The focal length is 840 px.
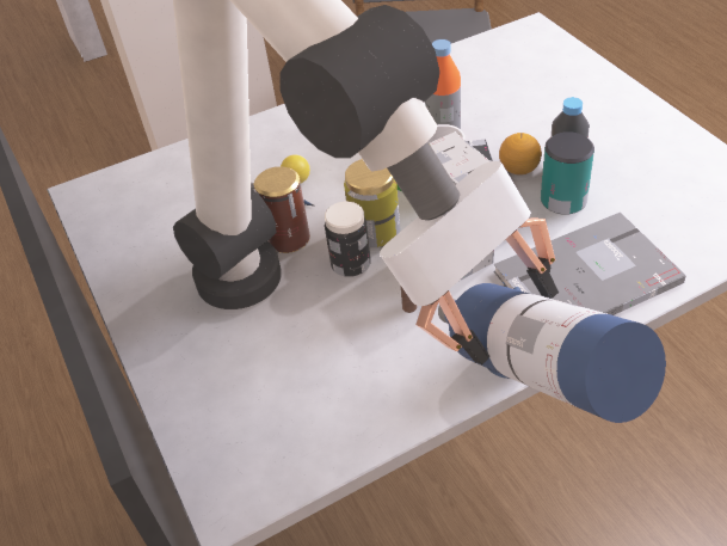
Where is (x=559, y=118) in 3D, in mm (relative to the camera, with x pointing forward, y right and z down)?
(1279, 303, -239)

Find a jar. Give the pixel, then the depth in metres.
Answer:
(374, 201), 1.203 metres

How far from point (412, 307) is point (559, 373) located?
469 mm

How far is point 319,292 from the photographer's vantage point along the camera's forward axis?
1225 millimetres

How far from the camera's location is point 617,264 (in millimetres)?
1186

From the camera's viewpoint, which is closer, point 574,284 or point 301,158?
point 574,284

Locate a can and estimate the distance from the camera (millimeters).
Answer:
(284,207), 1216 millimeters

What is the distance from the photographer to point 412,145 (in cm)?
72.4

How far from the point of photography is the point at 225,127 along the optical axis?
0.968 meters

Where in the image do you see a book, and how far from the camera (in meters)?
(601, 268), 1.185 meters

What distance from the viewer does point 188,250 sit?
118.1 centimetres

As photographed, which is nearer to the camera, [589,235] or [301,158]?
[589,235]

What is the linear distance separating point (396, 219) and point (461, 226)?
491 millimetres

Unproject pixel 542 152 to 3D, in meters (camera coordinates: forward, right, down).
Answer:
(1.401, 0.303, -0.204)

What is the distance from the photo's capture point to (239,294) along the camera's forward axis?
3.910 ft

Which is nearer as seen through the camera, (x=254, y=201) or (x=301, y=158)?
(x=254, y=201)

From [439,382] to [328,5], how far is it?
0.544 m

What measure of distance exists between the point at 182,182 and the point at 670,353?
1.435 meters

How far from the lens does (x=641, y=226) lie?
125.8 cm

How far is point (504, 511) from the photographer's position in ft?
6.417
